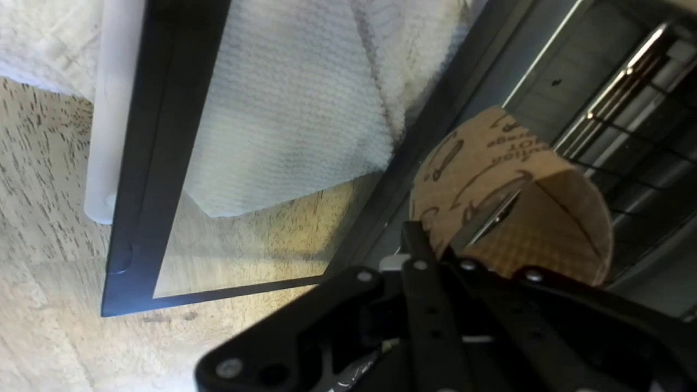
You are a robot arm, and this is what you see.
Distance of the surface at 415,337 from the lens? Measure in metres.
0.088

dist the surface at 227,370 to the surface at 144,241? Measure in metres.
0.142

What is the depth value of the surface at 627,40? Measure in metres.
0.232

